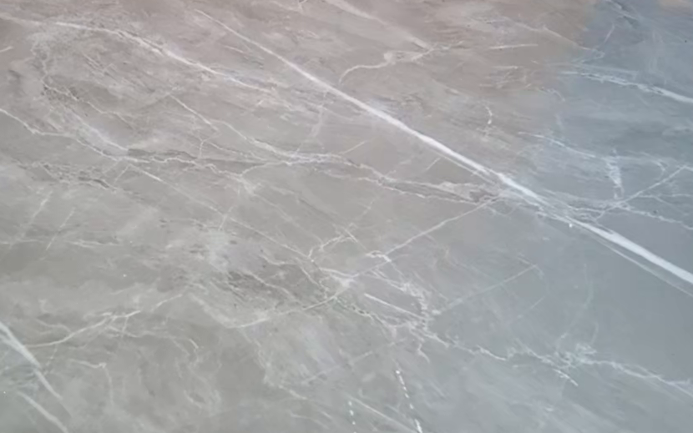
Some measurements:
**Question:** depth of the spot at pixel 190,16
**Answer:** Around 0.348 m.

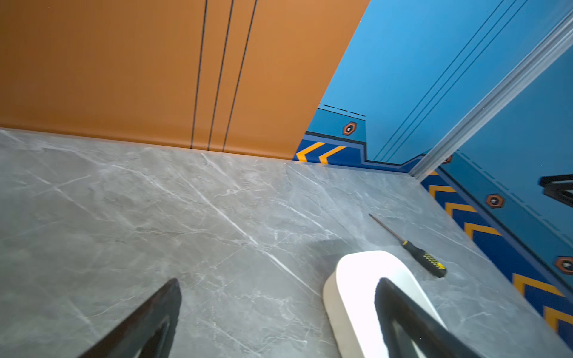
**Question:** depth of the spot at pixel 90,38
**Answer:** Around 0.303 m.

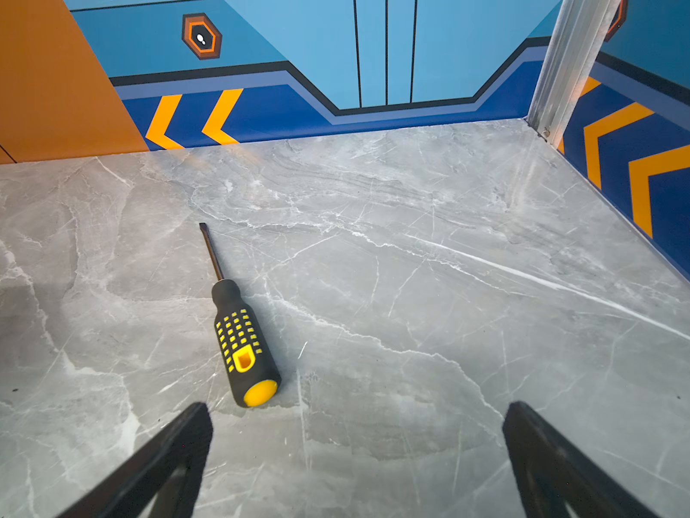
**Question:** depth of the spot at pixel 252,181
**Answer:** Around 0.342 m.

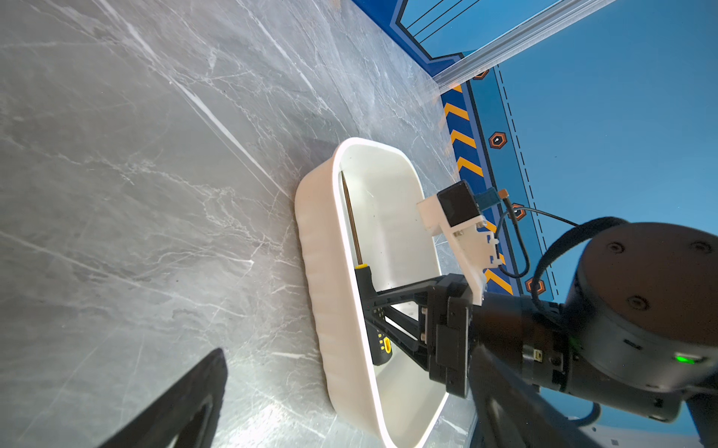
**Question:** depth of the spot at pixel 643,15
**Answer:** Around 0.549 m.

